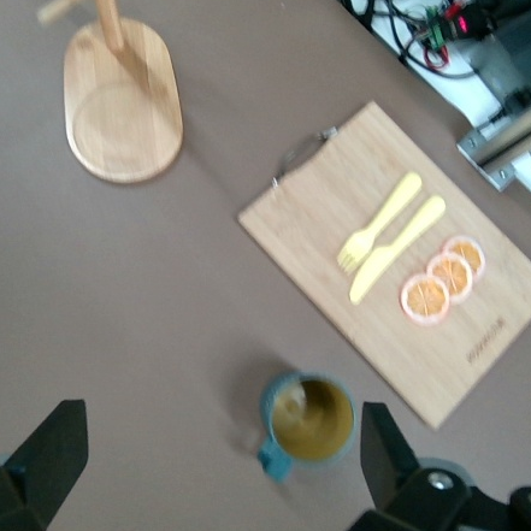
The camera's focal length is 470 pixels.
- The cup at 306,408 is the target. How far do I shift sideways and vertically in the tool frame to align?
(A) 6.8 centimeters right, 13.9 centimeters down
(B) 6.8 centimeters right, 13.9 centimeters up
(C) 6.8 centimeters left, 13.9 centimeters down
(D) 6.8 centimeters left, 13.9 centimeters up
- A
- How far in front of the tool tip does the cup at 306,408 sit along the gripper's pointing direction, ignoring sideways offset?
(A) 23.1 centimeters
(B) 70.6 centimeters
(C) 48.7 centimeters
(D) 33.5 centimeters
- D
